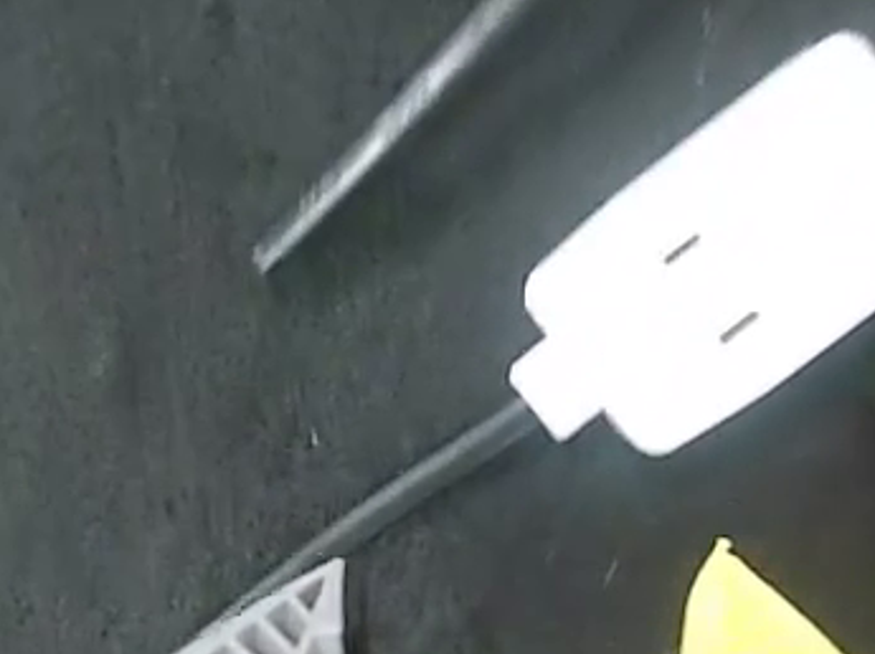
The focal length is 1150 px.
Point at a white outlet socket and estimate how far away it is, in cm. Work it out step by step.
Position in the image: (749, 280)
Edge pixels: (695, 133), (847, 332)
Apparent span = √((847 - 695)² + (332 - 133)²) = 250 px
Physical span ≈ 3.0 cm
Depth = focal length × physical span / apparent span = 1150 × 3.0 / 250 = 13.8 cm
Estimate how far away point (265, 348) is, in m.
0.157
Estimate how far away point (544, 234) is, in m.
0.156
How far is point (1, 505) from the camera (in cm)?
15.9
